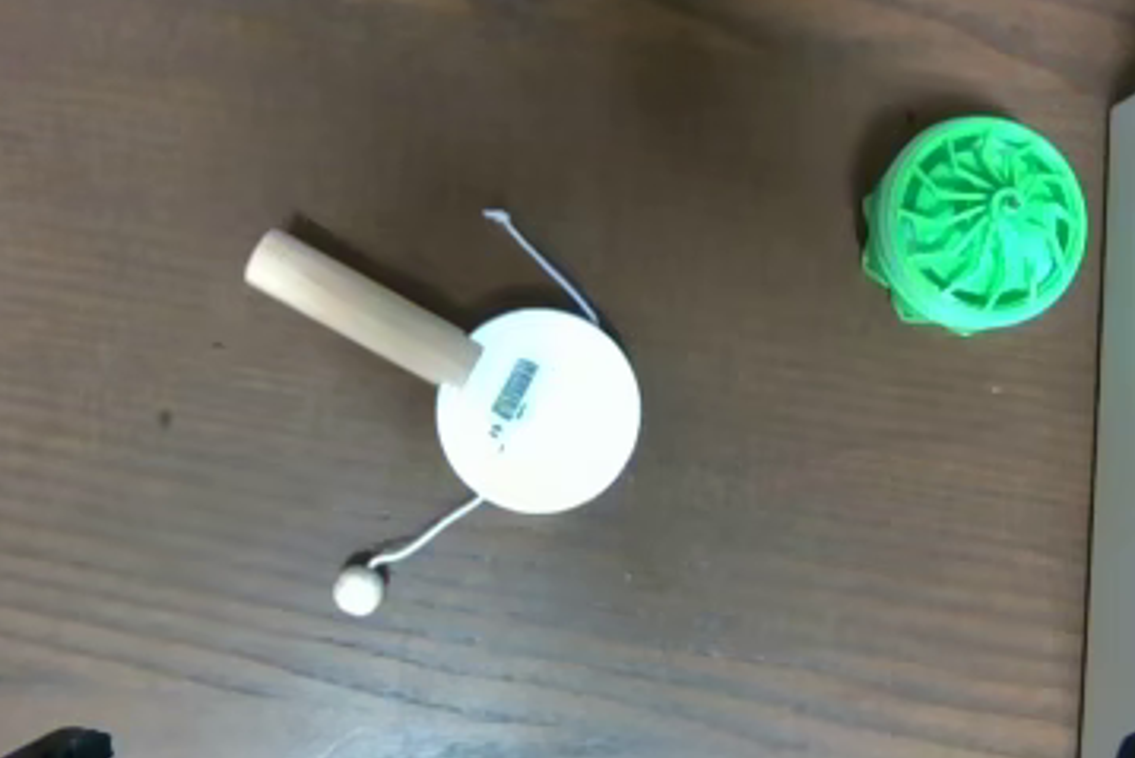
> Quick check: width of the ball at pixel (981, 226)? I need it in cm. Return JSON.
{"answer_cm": 5.3}
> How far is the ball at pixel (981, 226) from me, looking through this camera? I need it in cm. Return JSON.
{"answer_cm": 24.5}
